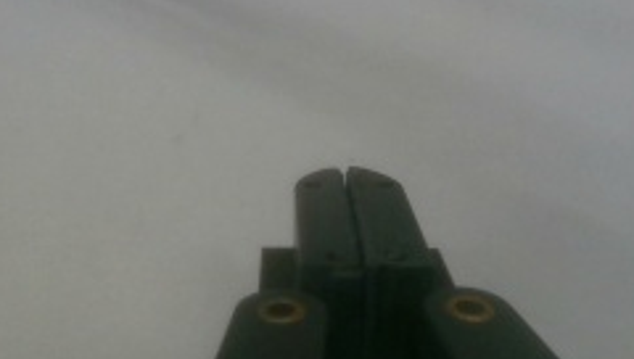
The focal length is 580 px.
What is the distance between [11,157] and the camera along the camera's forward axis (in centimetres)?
18.7

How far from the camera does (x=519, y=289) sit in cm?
15.8

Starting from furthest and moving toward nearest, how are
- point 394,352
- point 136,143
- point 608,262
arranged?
point 136,143 → point 608,262 → point 394,352

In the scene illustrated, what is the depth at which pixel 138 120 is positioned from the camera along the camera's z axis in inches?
7.39

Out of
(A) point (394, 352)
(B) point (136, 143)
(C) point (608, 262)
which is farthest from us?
(B) point (136, 143)

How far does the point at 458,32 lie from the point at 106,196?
0.408 feet

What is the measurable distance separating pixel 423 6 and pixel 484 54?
2.6 cm

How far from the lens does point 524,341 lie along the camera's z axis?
0.066 m

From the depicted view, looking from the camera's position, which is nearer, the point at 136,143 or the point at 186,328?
the point at 186,328

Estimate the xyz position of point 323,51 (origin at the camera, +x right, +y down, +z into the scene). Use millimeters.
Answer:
(2, -42, 190)

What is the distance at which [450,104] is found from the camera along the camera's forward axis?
17.9cm

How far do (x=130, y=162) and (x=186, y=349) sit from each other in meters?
0.062

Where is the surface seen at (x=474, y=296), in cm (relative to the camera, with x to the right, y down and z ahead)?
(2.0, 1.5, 7.4)

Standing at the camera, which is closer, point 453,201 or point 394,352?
point 394,352

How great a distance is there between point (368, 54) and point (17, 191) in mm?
123

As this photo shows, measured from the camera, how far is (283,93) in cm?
18.6

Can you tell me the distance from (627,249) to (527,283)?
29 mm

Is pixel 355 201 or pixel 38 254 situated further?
pixel 38 254

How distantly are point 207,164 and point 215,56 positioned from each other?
0.040 metres

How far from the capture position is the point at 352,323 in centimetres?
7.9

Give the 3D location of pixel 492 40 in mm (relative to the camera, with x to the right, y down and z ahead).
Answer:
(56, -44, 186)

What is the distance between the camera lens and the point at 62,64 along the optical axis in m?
0.198

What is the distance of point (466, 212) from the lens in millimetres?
167
